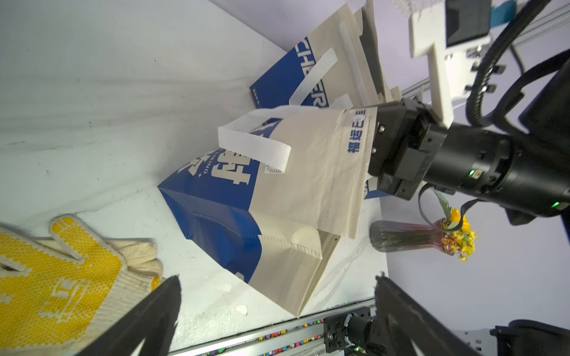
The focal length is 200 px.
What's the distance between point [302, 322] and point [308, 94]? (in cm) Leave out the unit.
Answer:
48.2
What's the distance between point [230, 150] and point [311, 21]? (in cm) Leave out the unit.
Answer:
53.1
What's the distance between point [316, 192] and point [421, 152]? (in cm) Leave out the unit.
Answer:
8.7
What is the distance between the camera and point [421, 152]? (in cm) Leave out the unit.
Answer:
15.8
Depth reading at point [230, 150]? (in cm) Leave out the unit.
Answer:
23.8
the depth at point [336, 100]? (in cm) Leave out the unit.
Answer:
36.5
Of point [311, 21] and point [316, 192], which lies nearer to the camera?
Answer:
point [316, 192]
